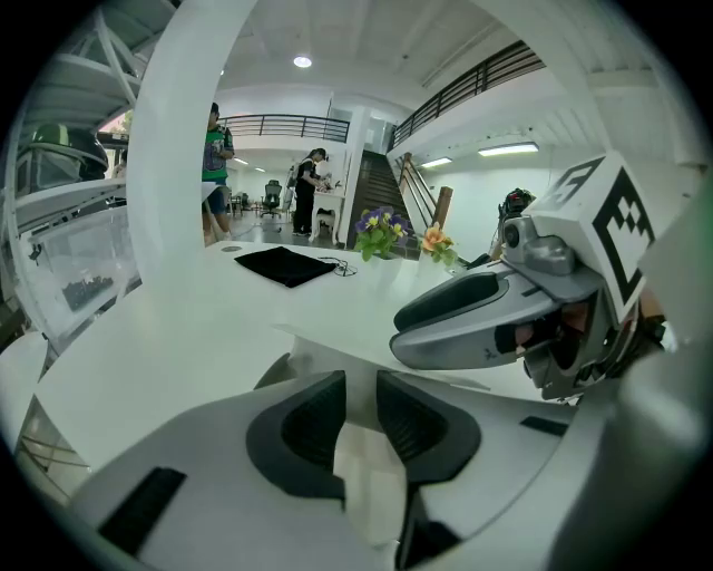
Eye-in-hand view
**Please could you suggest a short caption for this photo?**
Robotic grippers at work in a bright indoor space

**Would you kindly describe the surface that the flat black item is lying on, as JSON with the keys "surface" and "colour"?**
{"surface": "table", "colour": "white"}

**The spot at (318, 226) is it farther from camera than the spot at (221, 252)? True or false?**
True

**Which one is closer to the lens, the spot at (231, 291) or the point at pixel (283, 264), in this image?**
The spot at (231, 291)

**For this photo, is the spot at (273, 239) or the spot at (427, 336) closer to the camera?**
The spot at (427, 336)

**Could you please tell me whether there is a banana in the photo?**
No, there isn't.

